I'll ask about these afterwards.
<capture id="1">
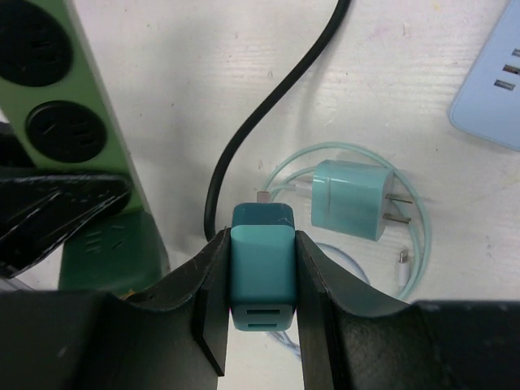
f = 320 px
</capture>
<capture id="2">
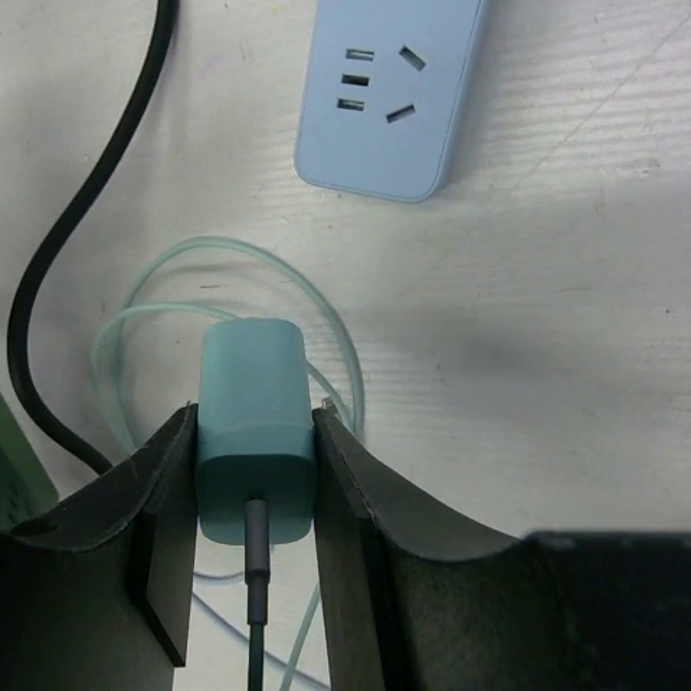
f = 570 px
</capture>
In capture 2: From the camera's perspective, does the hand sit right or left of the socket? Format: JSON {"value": "left"}
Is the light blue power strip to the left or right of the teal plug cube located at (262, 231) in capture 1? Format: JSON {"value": "right"}
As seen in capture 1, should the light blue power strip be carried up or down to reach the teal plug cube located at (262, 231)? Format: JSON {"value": "down"}
